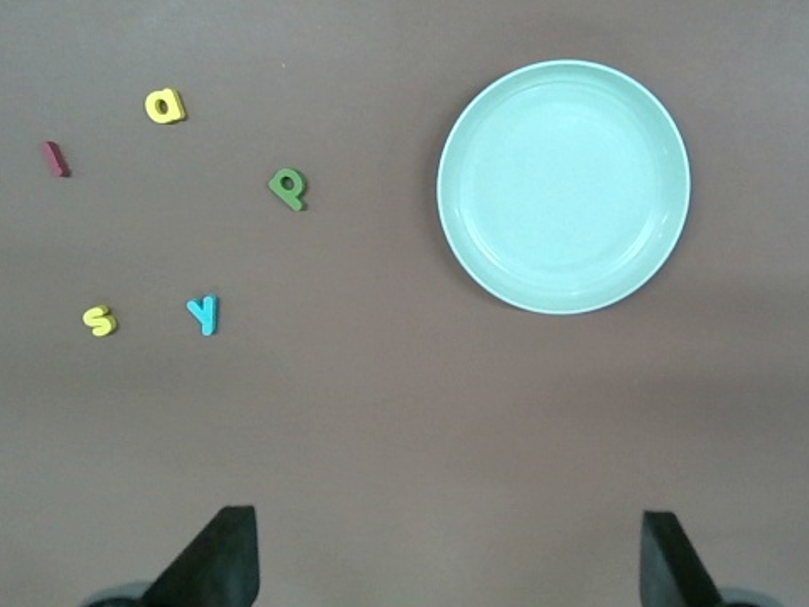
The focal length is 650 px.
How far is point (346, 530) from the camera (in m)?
0.614
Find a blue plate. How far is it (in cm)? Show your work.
Position in the image: (563, 174)
Edges: (437, 187), (688, 187)
Apparent size = 688 − 437 = 251 px
Physical size ≈ 19.7 cm
Depth = focal length × physical size ÷ apparent size = 650 × 19.7 ÷ 251 = 51.0 cm
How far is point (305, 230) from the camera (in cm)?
54.3
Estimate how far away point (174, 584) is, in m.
0.116
